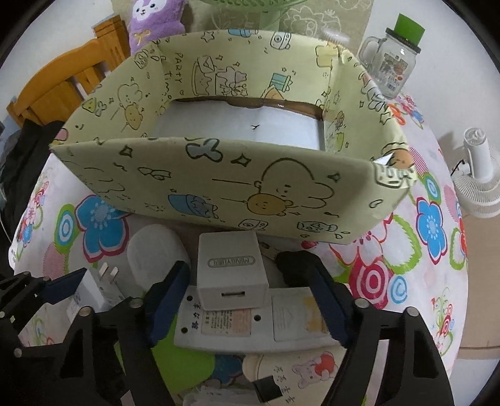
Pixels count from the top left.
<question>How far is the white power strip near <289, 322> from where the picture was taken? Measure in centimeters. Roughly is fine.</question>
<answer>It's about 10 cm away.</answer>
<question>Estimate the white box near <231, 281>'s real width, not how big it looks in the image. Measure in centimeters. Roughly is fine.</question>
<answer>roughly 4 cm</answer>
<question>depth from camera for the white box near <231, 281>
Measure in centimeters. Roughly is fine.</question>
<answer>Maybe 10 cm.</answer>
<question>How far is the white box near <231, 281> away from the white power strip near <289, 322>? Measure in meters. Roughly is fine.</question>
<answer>It's about 0.05 m.</answer>
